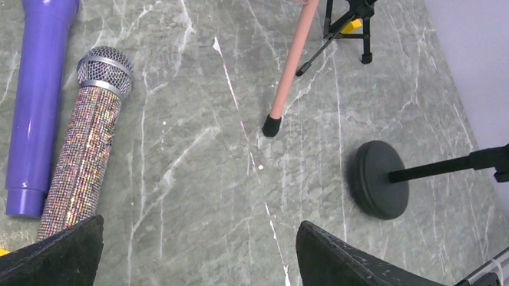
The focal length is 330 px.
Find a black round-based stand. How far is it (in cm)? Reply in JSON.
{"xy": [379, 195], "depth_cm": 45.0}
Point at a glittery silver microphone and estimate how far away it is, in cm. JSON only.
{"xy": [104, 65], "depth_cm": 28.4}
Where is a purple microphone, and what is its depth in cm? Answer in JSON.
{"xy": [29, 115], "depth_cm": 26.3}
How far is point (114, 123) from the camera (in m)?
0.292
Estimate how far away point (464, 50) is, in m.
0.712
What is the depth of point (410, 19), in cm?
68.3
